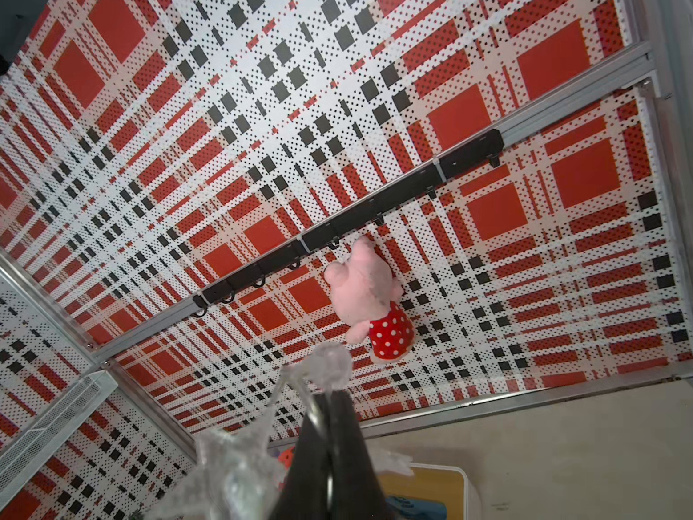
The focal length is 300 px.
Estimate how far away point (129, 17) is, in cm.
43.2
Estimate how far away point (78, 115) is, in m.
0.519
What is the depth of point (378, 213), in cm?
45.2
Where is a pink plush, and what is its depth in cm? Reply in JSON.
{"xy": [366, 292], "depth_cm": 45.9}
